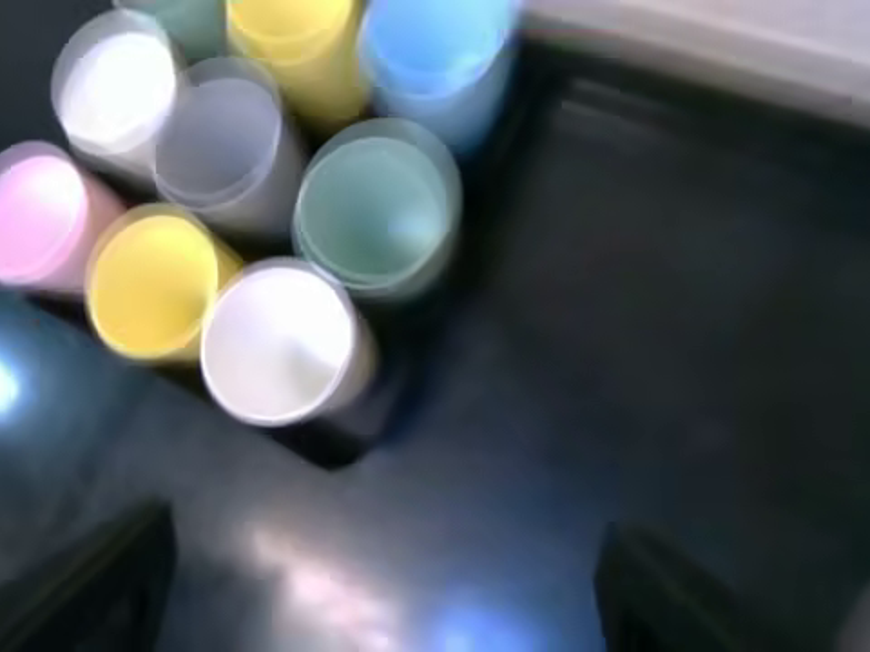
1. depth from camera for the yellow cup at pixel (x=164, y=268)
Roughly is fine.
Approx. 0.31 meters.
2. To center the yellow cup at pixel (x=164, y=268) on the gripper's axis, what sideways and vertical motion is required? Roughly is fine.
0.12 meters left, 0.04 meters down.
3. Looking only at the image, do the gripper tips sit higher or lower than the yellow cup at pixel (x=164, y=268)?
Lower.
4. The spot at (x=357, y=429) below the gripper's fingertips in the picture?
No.
